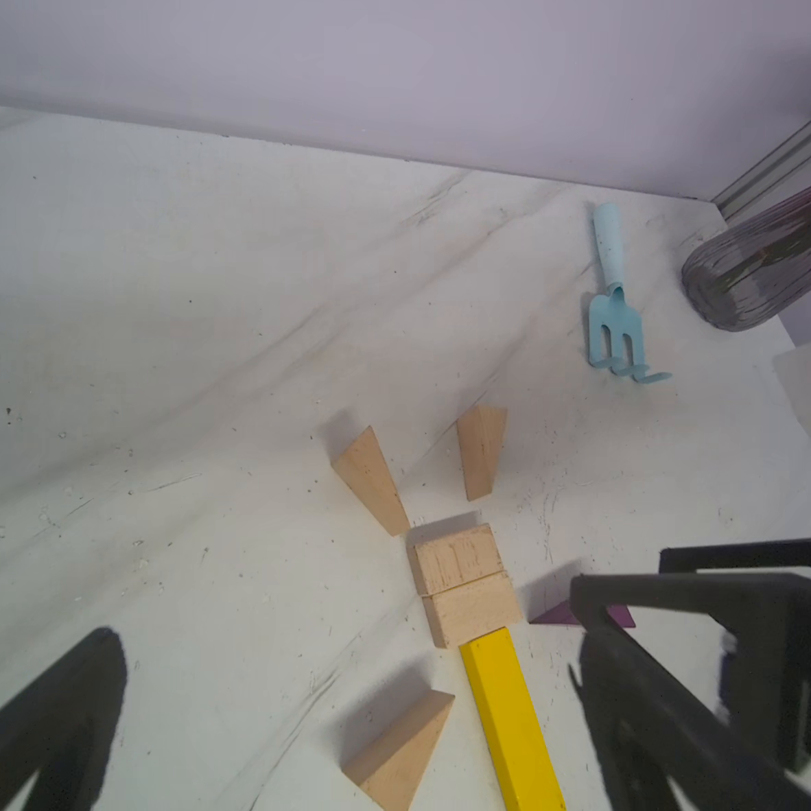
What's the spacing between the jaw tips and the wood wedge at <397, 743>?
Answer: 18.8 cm
